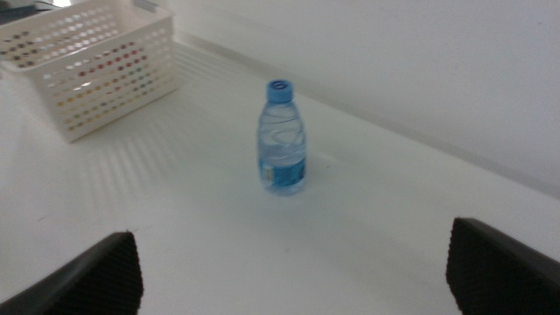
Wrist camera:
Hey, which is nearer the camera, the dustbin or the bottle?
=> bottle
